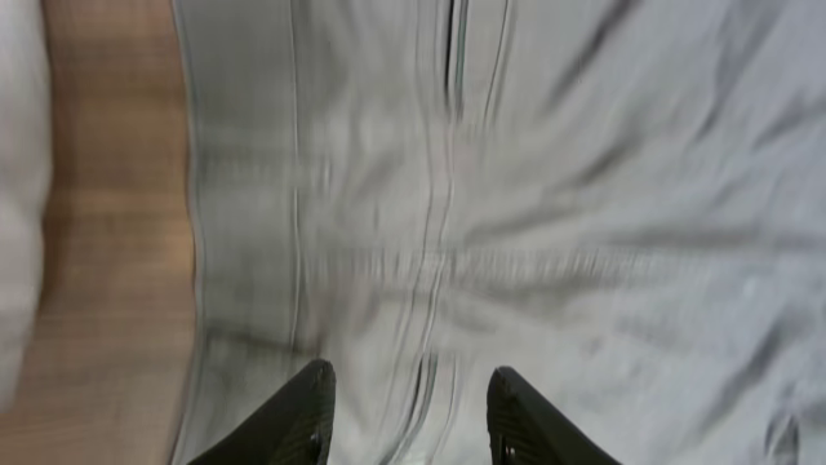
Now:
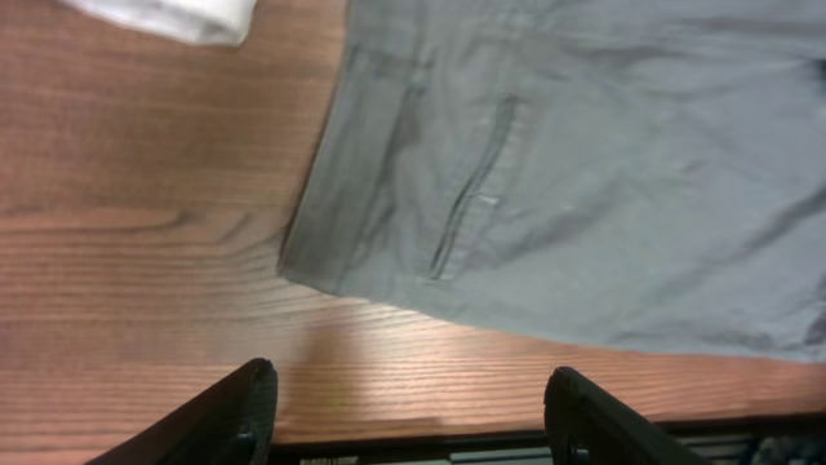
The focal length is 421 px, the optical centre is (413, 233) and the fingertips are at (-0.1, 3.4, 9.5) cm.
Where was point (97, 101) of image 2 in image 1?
out of view
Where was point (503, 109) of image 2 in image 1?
[422, 369]
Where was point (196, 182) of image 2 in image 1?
out of view
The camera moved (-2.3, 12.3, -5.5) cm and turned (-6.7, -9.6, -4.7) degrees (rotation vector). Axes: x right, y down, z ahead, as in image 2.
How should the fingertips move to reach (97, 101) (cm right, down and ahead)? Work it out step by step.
Same point in image 1: out of view, so can't triangulate
Depth: about 23.2 cm
Right of the camera: about -17.7 cm
Down from the camera: about -7.4 cm
From the fingertips = (right, down, depth) - fingertips = (-17.7, -7.4, 23.2) - (-0.1, 3.4, 9.5) = (-17.6, -10.8, 13.7) cm
Is that point where the fingertips would close? no
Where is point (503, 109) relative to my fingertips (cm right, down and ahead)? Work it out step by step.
Same point in image 1: (422, 369)
Lens distortion: small
Corrected for the turn = (422, 369) rotated by (6.7, 9.6, 4.7) degrees = (483, 321)
Parallax in y = 321 - 109 = 212 px
Pixels from centre = 321 - 233 = 88 px
Depth = (focal length * move down - pixels from centre * move ahead) / parallax = (421 * 12.3 - 88 * (-5.5)) / 212 = (5178.3 - (-484)) / 212 = 5662.3 / 212 = 26.7 cm
Right of the camera = (x - centre x) * depth / focal length = (503 - 413) * 26.7 / 421 = 5.7 cm
Down from the camera = (y - centre y) * depth / focal length = (109 - 233) * 26.7 / 421 = -7.9 cm
From the fingertips = (right, down, depth) - fingertips = (5.7, -7.9, 26.7) - (-0.1, 3.4, 9.5) = (5.8, -11.3, 17.2) cm
Is that point where the fingertips would close? no
